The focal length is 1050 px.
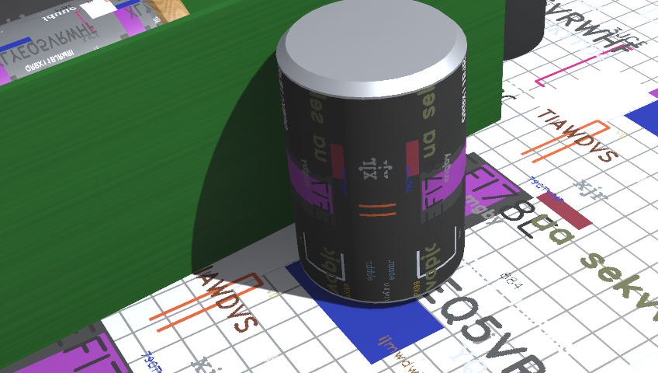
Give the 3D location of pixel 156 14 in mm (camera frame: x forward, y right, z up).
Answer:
(504, -83, 83)

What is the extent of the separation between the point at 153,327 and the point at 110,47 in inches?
4.84

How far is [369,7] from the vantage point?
422mm

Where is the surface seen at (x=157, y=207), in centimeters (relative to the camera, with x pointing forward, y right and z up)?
(43.7, -7.1, -0.9)

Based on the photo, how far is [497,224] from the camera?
18.89 inches

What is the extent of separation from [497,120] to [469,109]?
0.025m

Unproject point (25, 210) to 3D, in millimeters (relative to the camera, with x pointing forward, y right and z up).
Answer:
(399, -116, -9)

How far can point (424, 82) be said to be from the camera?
380mm

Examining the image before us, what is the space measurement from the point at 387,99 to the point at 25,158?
13.6cm

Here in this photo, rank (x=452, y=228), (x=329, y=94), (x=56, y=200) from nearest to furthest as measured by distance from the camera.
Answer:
(x=329, y=94)
(x=56, y=200)
(x=452, y=228)

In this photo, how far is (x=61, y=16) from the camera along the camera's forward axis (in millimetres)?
490

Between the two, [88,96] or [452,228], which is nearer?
[88,96]

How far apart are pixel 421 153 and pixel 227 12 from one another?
0.095m

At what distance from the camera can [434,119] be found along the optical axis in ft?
1.283

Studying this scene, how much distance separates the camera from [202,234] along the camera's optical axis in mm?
459

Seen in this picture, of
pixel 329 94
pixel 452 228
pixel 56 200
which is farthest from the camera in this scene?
pixel 452 228

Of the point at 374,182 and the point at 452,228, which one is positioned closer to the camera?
the point at 374,182

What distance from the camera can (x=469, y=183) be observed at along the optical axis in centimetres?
50.6

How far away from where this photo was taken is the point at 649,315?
16.82 inches

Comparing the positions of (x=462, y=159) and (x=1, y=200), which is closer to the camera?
(x=1, y=200)

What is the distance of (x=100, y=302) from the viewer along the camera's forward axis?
44.3 cm

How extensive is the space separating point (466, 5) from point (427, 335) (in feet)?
0.526

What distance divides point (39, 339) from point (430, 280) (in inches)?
6.45
